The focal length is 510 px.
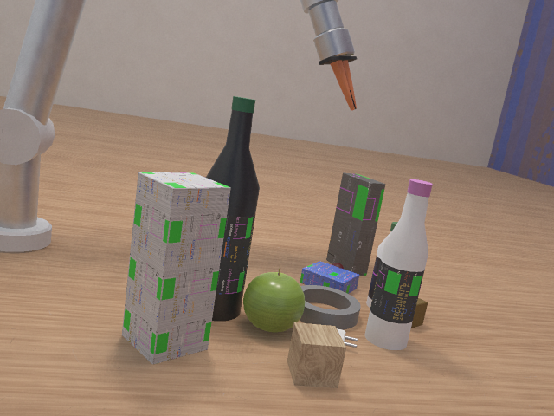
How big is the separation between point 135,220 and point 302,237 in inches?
25.26

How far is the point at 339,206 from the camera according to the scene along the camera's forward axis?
3.331 ft

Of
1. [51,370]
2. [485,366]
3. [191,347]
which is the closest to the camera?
[51,370]

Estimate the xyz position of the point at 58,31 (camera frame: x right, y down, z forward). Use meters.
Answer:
(-0.330, -0.266, 0.773)

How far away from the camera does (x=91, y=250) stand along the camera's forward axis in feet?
2.921

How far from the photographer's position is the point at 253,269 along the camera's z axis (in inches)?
36.36

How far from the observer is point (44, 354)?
0.557 meters

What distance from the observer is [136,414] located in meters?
0.485

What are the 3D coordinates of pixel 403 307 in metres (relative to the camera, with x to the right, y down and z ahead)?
(0.171, 0.133, 0.688)

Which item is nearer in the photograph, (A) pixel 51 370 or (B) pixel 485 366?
(A) pixel 51 370

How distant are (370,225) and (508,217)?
3.950ft

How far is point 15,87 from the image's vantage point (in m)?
0.783

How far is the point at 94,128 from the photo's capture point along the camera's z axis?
99.96 inches

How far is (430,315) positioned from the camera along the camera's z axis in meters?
0.845

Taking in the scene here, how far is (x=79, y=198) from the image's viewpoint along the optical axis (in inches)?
47.78

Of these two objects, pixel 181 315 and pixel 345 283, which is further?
pixel 345 283

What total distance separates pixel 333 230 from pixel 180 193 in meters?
0.544

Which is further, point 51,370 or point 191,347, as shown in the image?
point 191,347

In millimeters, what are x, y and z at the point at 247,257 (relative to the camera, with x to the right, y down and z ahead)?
(-41, 69, 707)

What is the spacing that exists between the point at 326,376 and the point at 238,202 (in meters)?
0.241

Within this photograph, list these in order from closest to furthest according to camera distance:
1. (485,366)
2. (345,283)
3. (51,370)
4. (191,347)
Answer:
(51,370)
(191,347)
(485,366)
(345,283)

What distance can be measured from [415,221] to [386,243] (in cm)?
5.1

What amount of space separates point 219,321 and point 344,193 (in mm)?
411
